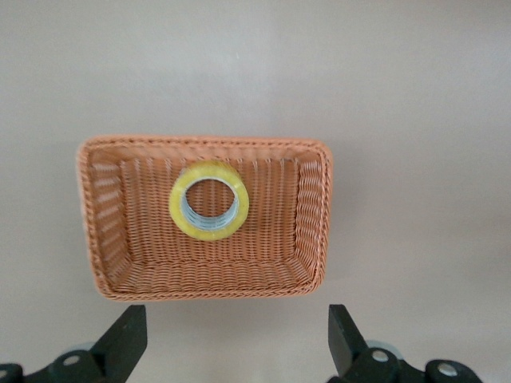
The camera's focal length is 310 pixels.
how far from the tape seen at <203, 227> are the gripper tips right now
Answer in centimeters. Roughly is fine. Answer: Distance is 30 centimeters.
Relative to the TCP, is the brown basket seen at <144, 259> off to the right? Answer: no
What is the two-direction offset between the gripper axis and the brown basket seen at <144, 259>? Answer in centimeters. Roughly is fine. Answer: Shift 18 centimeters left and 7 centimeters down.
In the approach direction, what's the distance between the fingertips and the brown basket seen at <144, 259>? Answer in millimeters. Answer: 335 millimeters or so.
